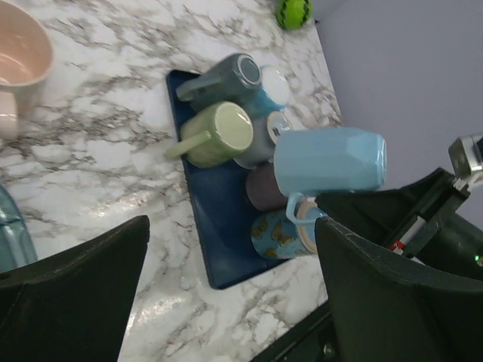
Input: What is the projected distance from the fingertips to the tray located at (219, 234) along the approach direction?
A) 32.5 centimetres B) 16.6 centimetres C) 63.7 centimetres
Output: B
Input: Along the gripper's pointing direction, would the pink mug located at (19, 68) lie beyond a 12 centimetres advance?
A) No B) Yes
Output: B
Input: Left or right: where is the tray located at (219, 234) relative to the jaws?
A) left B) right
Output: A
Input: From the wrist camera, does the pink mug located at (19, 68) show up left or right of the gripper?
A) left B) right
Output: A
